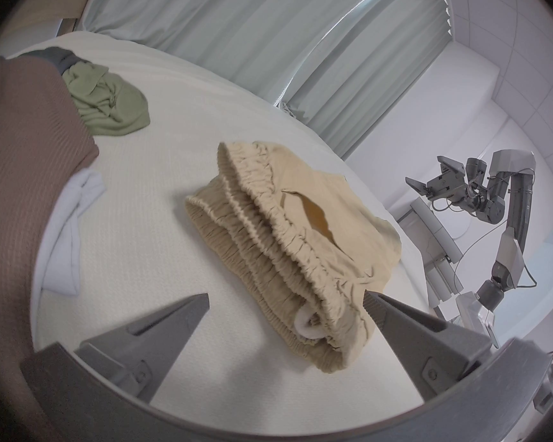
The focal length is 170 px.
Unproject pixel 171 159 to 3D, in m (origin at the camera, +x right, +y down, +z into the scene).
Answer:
(-0.102, -0.058, 0.137)

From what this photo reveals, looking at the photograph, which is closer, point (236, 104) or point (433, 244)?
point (236, 104)

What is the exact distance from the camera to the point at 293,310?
0.093 metres

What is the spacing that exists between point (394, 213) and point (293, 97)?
1.978 meters

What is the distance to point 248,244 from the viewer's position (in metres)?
0.099

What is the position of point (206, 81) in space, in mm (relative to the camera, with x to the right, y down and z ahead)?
(-245, -471, 431)

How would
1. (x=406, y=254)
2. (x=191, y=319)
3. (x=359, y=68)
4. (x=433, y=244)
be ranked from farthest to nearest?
(x=433, y=244) → (x=359, y=68) → (x=406, y=254) → (x=191, y=319)

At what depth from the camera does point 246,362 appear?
75mm

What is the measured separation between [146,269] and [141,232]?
0.079ft

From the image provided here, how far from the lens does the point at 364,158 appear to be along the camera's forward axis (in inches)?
74.56

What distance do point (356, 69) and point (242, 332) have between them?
1805 mm

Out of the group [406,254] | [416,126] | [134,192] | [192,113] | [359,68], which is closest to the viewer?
[134,192]

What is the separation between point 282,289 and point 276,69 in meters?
1.351

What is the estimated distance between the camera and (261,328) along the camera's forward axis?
0.308 feet

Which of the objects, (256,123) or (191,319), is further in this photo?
(256,123)

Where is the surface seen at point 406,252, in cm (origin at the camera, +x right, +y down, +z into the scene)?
(50.0, 12.8, 53.2)

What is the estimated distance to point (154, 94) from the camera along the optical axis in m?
0.185

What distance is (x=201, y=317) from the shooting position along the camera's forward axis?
0.259ft

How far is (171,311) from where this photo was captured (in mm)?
64

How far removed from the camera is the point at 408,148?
1.611 meters

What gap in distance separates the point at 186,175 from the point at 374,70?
193.1 cm

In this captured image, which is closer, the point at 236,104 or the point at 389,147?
the point at 236,104

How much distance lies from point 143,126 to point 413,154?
2.501 m
